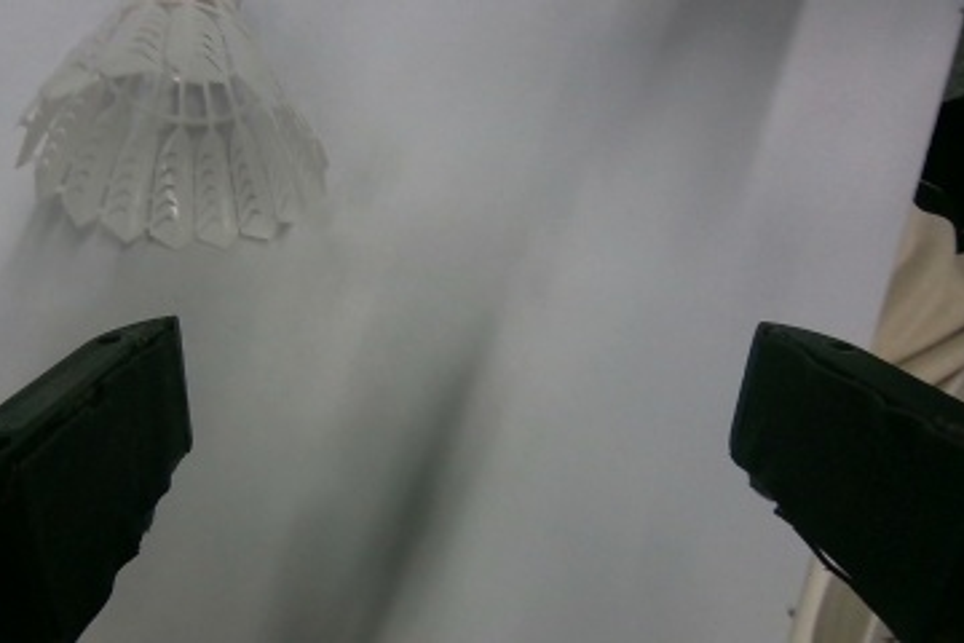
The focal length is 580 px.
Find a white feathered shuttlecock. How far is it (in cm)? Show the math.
Pixel: (175, 151)
Edge pixels: (95, 32), (224, 245)
Apparent size = sqrt((224 - 95)^2 + (245 - 32)^2) = 249 px
True size ≈ 7.0 cm
Depth = focal length * true size / apparent size = 580 * 7.0 / 249 = 16.3 cm
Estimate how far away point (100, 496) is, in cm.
7.3
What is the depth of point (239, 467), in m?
0.16
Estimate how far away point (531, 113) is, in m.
0.17
